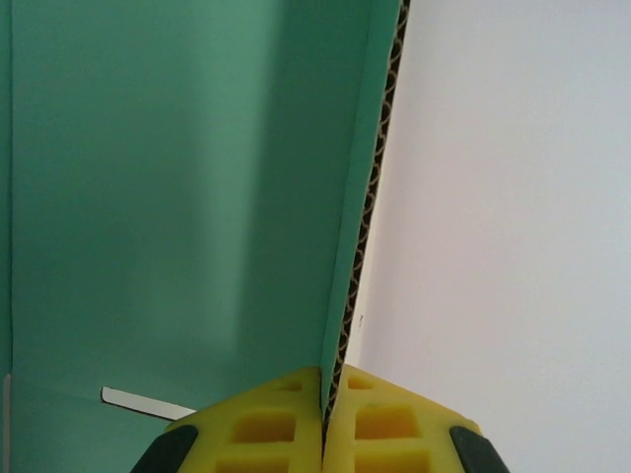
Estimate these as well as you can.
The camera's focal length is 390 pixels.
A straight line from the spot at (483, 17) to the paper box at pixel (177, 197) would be 18.9 in long.
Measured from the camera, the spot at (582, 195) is 17.2 in away.
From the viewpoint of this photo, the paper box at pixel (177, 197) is 4.0 in away.
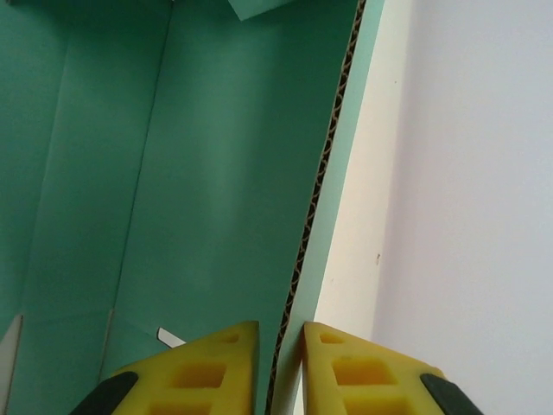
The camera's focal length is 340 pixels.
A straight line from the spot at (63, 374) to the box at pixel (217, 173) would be 4.1 in long.
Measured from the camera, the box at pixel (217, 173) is 5.3 in away.
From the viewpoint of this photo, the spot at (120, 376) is 2.5 in away.
